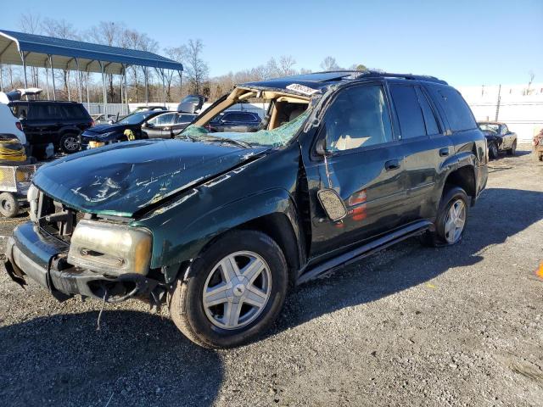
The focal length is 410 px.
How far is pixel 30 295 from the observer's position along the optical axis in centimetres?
356

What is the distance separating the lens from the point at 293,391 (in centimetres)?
243

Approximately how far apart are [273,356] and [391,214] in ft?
6.12

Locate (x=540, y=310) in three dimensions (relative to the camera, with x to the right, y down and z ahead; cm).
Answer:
(233, 93, 352)

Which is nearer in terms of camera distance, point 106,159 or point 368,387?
point 368,387

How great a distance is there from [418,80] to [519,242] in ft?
8.69

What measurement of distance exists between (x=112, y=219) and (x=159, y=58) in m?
29.6

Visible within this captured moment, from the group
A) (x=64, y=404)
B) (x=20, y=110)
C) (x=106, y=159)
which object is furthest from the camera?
(x=20, y=110)

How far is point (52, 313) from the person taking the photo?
327 cm

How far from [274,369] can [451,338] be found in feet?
4.53

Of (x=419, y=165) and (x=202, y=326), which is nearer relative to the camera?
(x=202, y=326)

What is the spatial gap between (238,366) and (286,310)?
2.63ft

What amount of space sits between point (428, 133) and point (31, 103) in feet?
45.6

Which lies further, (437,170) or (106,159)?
(437,170)

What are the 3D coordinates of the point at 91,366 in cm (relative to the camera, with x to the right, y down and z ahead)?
(-116, 105, 261)

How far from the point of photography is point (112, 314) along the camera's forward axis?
10.7 ft

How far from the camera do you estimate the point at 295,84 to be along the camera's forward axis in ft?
12.2

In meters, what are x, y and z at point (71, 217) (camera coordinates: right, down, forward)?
(-1.49, 0.10, 3.03)

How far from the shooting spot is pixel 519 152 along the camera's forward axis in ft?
63.7

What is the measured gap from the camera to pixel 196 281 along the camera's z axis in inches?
100

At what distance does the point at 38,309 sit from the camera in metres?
3.33

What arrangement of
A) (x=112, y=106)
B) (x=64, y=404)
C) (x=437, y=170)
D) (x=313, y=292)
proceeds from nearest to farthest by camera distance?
1. (x=64, y=404)
2. (x=313, y=292)
3. (x=437, y=170)
4. (x=112, y=106)

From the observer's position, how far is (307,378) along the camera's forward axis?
254cm
